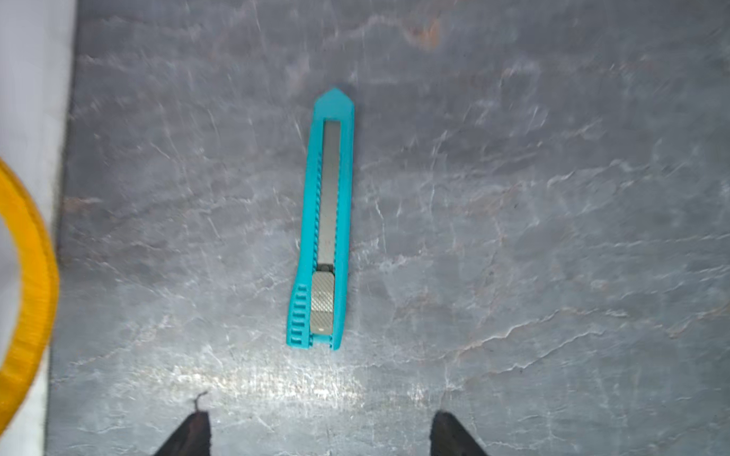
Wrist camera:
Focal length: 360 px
What's the depth to pixel column 107, row 373? Report lengths in centimeters. Answer in JSON.
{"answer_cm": 21.1}

In three-dimensional space, how far apart are pixel column 498, row 399 and pixel column 450, row 304? Report lengths in centimeters. Answer in JSON.
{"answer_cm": 6.4}

camera to pixel column 450, row 304 distance pls
Report lengths in centimeters. Answer in JSON.
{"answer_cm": 22.9}

Give me the depth of pixel column 649, row 270. Report lengths in centimeters. Answer in JSON.
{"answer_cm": 23.9}

From the camera, how far is pixel column 198, row 387? Report lengths in centimeters. Answer in JSON.
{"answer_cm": 21.7}

Distance of pixel column 498, row 399 from the lens? Report lengths in centimeters. Answer in JSON.
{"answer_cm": 23.6}

